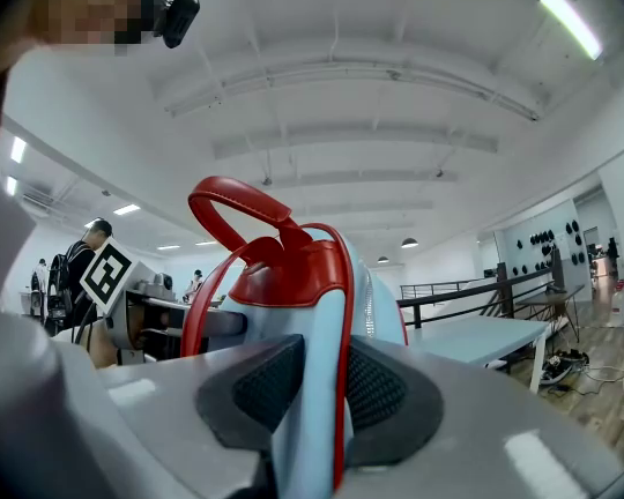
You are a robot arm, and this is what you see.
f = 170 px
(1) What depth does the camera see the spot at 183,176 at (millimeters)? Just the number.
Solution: 3364
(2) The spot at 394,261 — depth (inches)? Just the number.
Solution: 335.3
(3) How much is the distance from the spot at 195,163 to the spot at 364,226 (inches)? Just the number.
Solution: 247.6
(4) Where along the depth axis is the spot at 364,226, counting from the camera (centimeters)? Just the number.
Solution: 719.3
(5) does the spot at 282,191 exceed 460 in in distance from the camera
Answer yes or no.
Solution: No.
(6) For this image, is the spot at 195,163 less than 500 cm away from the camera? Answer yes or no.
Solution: Yes.
